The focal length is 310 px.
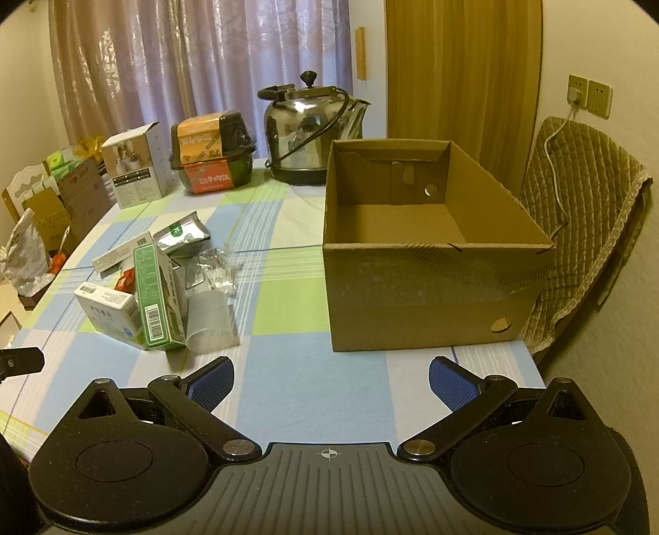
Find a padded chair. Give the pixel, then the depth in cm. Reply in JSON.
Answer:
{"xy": [577, 214], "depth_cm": 56.3}

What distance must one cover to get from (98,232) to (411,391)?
746 mm

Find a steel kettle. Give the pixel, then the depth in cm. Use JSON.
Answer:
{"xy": [309, 127], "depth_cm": 57.2}

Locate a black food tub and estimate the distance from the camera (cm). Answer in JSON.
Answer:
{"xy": [212, 154], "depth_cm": 58.3}

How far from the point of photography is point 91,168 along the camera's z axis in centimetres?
111.0

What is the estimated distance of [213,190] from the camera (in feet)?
2.163

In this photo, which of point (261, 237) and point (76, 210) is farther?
point (76, 210)

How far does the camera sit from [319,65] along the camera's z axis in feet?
4.217

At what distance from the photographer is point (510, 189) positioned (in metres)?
0.902

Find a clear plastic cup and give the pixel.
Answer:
[208, 323]

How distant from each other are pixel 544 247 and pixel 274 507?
0.277 m

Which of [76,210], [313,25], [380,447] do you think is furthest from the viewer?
[313,25]

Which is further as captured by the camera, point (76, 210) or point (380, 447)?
point (76, 210)

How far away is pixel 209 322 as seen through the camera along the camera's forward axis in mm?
335

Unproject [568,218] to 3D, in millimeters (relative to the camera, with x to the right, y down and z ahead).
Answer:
(613, -169, 598)

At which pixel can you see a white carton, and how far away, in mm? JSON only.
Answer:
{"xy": [138, 164], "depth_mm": 599}

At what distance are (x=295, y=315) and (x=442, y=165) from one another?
14.76 inches

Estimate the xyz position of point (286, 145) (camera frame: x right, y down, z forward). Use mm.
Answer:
(-92, -300, 610)

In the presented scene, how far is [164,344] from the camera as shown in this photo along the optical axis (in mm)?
279

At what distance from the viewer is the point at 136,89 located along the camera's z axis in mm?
1221

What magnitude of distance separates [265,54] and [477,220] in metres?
1.488

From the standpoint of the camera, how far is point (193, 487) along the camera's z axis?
1.65 inches

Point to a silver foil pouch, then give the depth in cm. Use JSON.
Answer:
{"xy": [181, 236], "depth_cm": 41.8}
